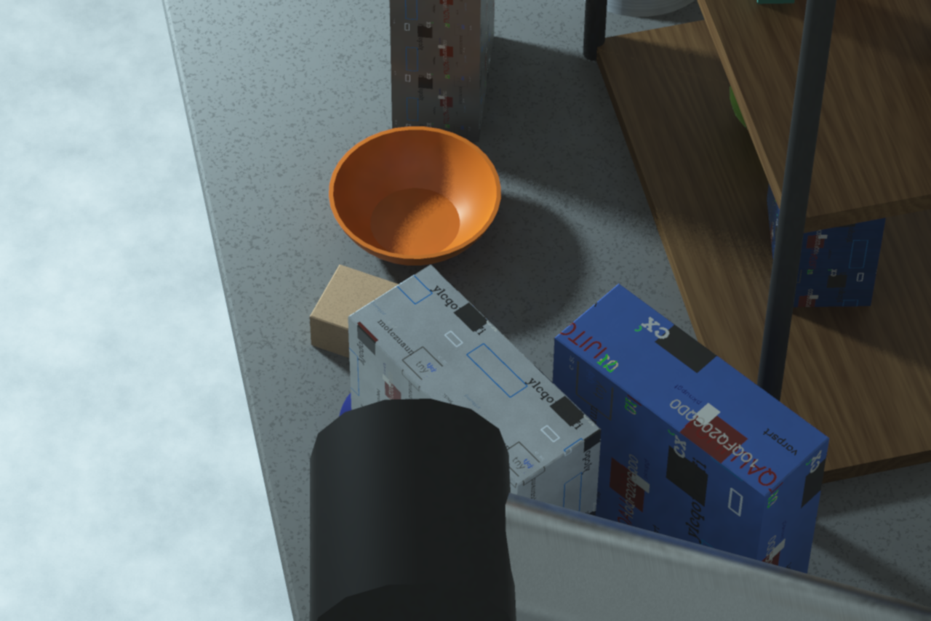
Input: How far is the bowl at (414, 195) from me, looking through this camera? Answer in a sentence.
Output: Its depth is about 2.22 metres.
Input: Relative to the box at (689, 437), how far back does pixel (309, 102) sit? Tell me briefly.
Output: Roughly 0.43 metres.
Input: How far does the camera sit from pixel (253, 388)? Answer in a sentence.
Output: It's about 2.12 metres away.
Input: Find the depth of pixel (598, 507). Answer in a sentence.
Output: It's 1.97 metres away.
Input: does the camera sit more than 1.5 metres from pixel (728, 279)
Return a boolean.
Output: True
